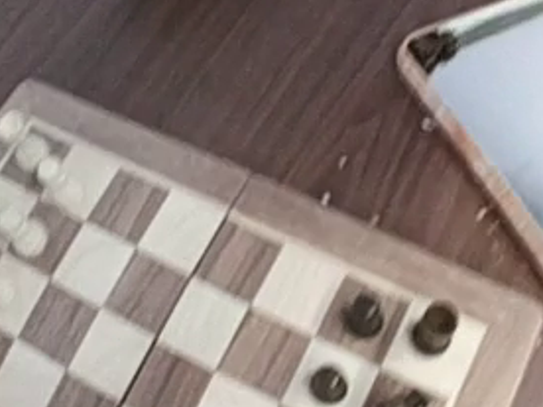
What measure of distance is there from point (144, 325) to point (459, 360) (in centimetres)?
13.1

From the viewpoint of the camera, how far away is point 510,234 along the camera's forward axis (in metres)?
0.300

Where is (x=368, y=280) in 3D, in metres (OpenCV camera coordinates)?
(0.040, 0.032, 0.273)

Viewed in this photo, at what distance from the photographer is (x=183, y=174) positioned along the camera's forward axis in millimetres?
302

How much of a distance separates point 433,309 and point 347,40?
180mm

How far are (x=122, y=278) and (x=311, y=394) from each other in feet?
0.314

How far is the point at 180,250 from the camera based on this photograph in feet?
0.940

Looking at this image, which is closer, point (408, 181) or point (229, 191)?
point (229, 191)

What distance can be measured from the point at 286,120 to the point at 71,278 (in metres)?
0.133

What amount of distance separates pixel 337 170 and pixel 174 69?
0.362ft

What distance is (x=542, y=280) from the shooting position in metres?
0.289

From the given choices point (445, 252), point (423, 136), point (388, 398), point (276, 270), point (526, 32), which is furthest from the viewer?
point (526, 32)

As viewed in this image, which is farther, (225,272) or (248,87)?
(248,87)

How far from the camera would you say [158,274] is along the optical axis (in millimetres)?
283

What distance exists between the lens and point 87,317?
10.95 inches

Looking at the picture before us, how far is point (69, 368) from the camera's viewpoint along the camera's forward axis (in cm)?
26.9

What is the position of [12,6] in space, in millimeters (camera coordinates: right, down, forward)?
(-170, -127, 399)

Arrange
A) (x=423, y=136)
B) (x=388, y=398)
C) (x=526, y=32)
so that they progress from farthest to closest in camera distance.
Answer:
1. (x=526, y=32)
2. (x=423, y=136)
3. (x=388, y=398)

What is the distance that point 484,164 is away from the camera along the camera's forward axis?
30.6 cm

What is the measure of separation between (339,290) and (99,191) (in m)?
0.121

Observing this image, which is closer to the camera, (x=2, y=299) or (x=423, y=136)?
(x=2, y=299)

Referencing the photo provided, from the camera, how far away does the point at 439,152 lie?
0.323 meters

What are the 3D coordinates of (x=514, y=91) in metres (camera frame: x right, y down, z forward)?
(0.127, -0.061, 0.332)
